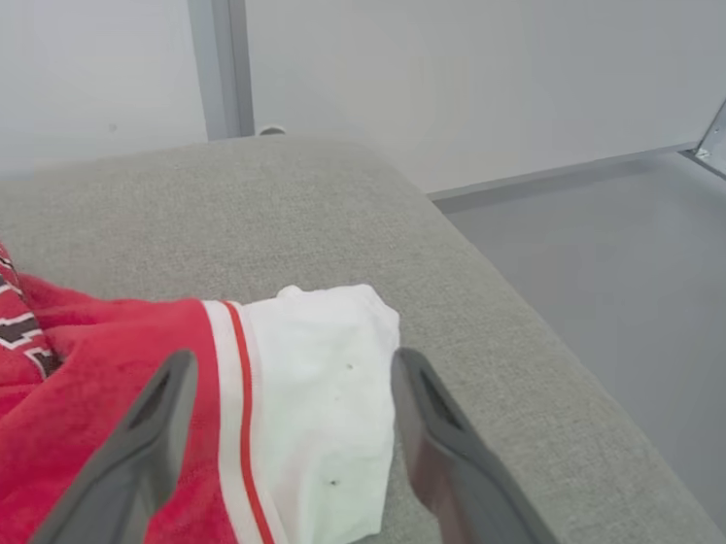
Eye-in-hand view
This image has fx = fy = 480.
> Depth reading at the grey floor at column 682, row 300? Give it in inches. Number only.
35.9
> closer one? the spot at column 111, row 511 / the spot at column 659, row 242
spot at column 111, row 511
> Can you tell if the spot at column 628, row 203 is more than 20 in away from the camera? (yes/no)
Yes
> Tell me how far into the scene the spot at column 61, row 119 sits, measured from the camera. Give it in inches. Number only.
18.1
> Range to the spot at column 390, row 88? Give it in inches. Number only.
27.8
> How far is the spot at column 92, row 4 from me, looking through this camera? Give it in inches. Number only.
16.4
